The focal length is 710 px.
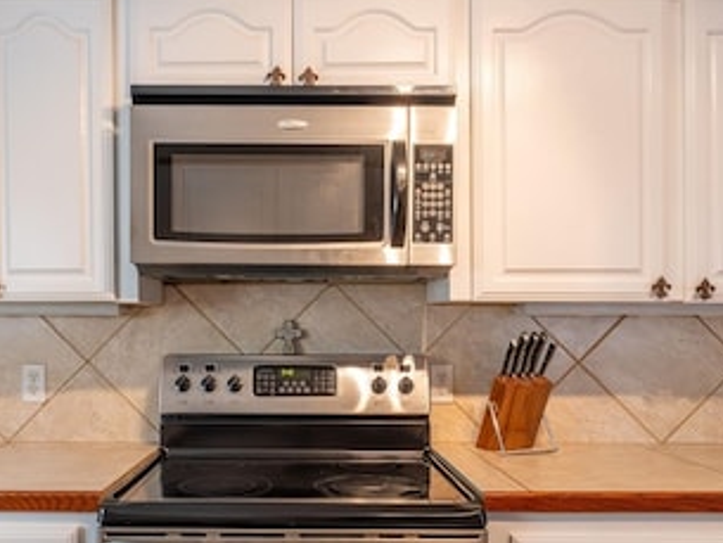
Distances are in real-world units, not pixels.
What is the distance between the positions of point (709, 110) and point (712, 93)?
0.14 feet

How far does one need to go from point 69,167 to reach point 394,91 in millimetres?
820

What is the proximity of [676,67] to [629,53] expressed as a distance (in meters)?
0.12

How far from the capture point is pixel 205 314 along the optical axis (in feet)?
6.66

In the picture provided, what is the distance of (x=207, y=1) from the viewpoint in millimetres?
1801

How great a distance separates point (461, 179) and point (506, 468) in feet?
2.35

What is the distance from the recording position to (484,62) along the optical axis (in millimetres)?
1891

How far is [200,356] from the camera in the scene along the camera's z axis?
1905mm

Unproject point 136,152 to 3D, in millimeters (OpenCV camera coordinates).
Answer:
(-544, -284, 1666)

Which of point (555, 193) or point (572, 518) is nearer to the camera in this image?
point (572, 518)

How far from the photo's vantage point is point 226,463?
5.91 ft

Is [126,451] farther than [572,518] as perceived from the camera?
Yes

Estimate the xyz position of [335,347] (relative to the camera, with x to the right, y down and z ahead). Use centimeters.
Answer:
(-9, 22, 208)

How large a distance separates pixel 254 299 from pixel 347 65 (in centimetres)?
69

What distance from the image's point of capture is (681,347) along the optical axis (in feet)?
7.36

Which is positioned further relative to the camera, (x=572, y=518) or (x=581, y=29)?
(x=581, y=29)

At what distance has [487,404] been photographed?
2.09 m

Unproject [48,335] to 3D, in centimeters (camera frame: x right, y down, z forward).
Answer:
(-92, 19, 197)

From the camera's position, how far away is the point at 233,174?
1716mm

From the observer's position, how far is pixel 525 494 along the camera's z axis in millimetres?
1528

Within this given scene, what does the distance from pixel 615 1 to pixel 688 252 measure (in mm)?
653
